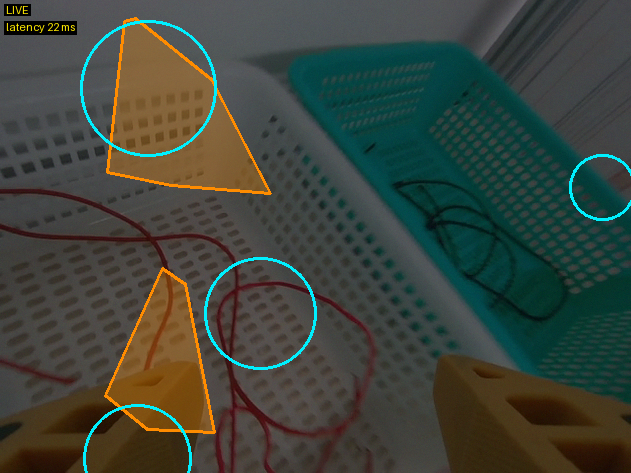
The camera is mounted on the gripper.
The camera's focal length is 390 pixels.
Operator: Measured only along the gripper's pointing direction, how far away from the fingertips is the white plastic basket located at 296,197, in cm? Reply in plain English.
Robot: It's 20.4 centimeters.
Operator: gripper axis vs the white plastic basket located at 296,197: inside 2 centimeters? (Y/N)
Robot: N
